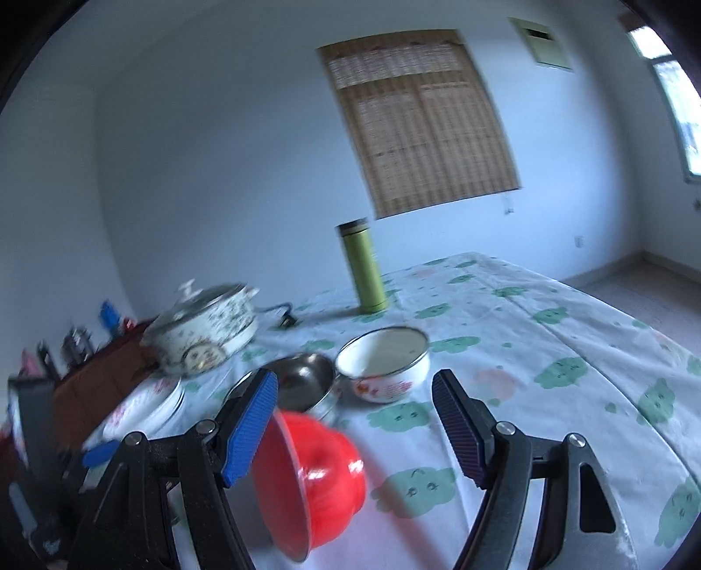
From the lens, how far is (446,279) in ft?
1.951

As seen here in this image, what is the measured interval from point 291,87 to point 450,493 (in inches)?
88.40

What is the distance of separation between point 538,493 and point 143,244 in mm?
2795

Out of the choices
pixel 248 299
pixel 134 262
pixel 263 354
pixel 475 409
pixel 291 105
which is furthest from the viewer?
pixel 134 262

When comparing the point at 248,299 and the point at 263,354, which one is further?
the point at 248,299

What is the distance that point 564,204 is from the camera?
64.05 inches

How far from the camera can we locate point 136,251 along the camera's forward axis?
6.266ft

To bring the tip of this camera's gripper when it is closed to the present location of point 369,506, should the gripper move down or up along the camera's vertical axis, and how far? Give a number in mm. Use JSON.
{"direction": "down", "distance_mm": 116}

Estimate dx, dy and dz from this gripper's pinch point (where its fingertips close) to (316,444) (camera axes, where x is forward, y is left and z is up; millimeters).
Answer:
(6, 22, -43)

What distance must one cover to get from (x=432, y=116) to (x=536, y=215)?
1107 millimetres

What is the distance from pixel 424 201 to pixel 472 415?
190.1cm

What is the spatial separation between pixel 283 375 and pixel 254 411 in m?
0.212

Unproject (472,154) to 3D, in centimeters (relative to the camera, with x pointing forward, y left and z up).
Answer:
(161.4, -86.9, 107.4)

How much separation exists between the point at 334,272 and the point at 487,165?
1.405 metres

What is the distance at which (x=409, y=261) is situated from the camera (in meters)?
1.882

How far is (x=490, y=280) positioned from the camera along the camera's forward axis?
508 millimetres

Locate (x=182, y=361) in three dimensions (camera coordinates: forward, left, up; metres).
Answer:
(0.456, 0.346, -0.120)

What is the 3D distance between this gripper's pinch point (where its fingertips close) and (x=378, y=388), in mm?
134

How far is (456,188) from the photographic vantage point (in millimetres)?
1709

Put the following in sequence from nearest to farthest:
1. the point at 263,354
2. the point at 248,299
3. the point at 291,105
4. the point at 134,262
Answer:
the point at 263,354 < the point at 248,299 < the point at 291,105 < the point at 134,262

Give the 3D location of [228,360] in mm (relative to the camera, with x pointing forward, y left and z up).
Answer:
(507, 261, -122)

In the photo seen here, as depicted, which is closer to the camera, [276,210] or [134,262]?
[276,210]

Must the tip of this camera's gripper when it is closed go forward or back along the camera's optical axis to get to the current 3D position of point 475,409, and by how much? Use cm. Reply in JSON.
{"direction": "back", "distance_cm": 4.8}

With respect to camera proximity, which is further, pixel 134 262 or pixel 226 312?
pixel 134 262

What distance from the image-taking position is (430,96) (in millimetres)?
1500

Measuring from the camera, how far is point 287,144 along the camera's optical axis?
1.635 metres

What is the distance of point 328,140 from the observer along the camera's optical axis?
5.335ft
